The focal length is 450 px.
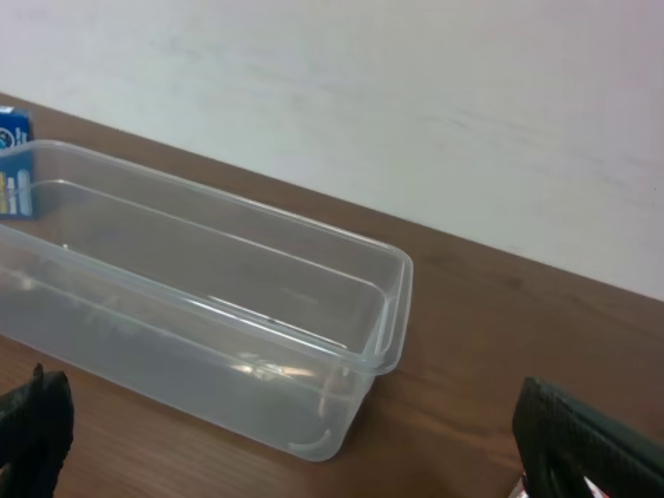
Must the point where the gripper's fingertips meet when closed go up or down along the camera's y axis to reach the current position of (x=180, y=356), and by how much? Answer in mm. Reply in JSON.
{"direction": "down", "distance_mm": 28}

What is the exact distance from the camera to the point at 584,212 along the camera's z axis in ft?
1.834

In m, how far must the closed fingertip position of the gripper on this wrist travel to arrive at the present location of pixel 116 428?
0.219

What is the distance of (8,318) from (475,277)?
45.6 centimetres

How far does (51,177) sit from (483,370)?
1.298 ft

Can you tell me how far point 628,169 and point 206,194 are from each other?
0.467 m

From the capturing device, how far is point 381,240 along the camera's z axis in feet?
1.825

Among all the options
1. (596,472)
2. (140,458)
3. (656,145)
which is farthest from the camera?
(656,145)

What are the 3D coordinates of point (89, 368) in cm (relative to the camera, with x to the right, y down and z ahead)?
(-16.3, 8.1, 28.7)

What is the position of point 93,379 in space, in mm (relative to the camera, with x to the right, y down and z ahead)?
(-159, 87, 285)

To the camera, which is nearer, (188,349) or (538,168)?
(188,349)

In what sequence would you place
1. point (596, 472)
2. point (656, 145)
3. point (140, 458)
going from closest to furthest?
1. point (596, 472)
2. point (140, 458)
3. point (656, 145)

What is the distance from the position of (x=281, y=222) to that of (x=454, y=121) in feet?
1.035

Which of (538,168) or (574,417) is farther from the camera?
(538,168)

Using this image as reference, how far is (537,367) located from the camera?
41.5 centimetres

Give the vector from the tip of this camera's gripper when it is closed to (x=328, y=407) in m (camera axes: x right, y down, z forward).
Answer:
(0.006, 0.053, 0.154)

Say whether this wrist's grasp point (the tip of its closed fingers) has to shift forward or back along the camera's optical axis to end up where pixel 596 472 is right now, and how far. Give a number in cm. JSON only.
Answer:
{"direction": "back", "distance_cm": 2.2}

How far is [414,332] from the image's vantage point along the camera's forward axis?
0.414m

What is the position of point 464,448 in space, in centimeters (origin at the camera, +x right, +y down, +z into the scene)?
(9.0, 13.7, 31.6)

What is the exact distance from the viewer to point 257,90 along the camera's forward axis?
0.600 m

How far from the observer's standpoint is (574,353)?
44.9 cm

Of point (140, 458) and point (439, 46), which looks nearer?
point (140, 458)

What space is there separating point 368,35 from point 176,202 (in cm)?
32.9

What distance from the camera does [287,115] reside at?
0.605 metres

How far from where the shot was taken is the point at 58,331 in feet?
0.909

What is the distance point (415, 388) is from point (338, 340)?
70 millimetres

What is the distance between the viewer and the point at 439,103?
546 mm
